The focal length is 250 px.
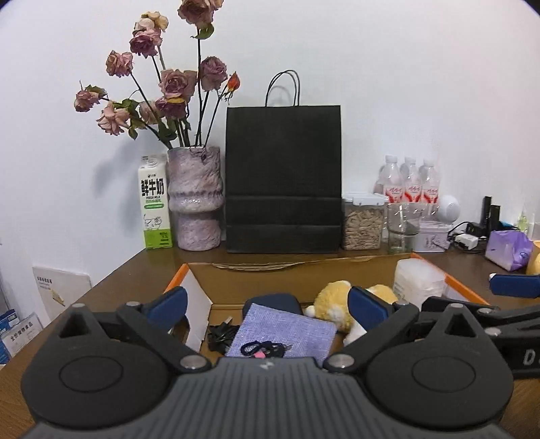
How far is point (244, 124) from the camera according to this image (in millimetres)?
524

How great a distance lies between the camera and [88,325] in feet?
0.22

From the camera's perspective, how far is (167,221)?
0.60 m

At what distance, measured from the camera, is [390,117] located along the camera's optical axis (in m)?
0.59

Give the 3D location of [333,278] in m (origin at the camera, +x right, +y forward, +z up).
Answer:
(0.092, 0.338, -0.074)

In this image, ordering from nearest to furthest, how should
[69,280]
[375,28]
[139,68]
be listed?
[375,28] < [139,68] < [69,280]

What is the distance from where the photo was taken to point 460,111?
56.2 centimetres

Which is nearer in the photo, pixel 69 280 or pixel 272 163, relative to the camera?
pixel 272 163

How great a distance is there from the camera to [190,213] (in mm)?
567

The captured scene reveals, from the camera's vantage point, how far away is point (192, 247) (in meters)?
0.59

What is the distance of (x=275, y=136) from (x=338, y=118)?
0.469 ft

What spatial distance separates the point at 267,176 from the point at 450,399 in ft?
1.74

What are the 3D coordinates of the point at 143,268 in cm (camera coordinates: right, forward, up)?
(-26.5, 48.5, -9.0)

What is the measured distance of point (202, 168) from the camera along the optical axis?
0.54 metres

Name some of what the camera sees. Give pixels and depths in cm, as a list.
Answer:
- purple cloth [287, 329]: 24.3 cm
- box [199, 304]: 30.5 cm

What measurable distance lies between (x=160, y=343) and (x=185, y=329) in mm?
198

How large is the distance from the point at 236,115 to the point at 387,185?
411 millimetres

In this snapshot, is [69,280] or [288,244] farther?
[69,280]
